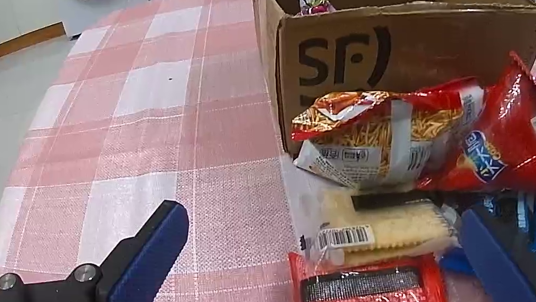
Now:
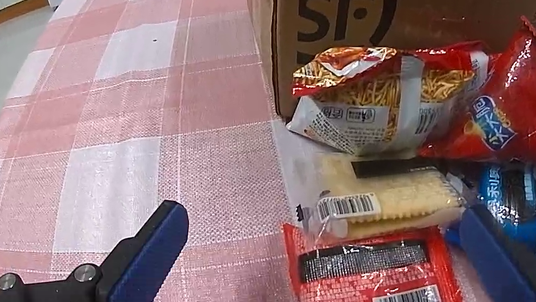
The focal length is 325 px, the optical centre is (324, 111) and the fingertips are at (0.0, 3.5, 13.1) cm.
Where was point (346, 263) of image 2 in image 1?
[343, 287]
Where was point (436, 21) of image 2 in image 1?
[431, 60]
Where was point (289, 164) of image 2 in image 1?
[296, 198]
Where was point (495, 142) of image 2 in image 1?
[486, 174]
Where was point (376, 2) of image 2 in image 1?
[371, 47]
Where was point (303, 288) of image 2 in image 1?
out of view
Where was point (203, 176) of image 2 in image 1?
[216, 208]
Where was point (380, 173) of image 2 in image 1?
[377, 206]
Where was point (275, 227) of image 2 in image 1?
[282, 256]
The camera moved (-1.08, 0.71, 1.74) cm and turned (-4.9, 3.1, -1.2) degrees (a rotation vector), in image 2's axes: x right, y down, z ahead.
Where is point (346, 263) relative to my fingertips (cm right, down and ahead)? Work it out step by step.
Match in image 1: (343, 287)
Lens distortion: large, but it has little effect on this depth
Without the rotation = (343, 287) rotated by (4.9, -3.1, 1.2) degrees = (322, 253)
Parallax in x = 322 - 346 = -24 px
Pixels from centre = 322 - 324 = -2 px
Depth = (focal length * move right - pixels from centre * move ahead) / parallax = (325 * (-1.08) - (-2) * 1.74) / (-24) = (-351 - (-3.48)) / (-24) = -347.52 / (-24) = 14.5 cm
Right of the camera ≈ 1.1 cm
Down from the camera ≈ 7.3 cm
From the fingertips = (right, down, depth) - fingertips = (1.1, 7.3, 14.5) - (0.0, 3.5, 13.1) = (1.1, 3.8, 1.4) cm
Would closing now pinch that exact spot? no
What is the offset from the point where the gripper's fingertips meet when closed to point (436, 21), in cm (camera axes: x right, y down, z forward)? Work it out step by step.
Match in image 1: (431, 60)
Lens distortion: too large to triangulate
Estimated depth ≈ 21.2 cm
Right of the camera ≈ 7.9 cm
Down from the camera ≈ -6.3 cm
From the fingertips = (right, down, depth) - fingertips = (7.9, -6.3, 21.2) - (0.0, 3.5, 13.1) = (7.9, -9.8, 8.1) cm
Would closing now pinch that exact spot? no
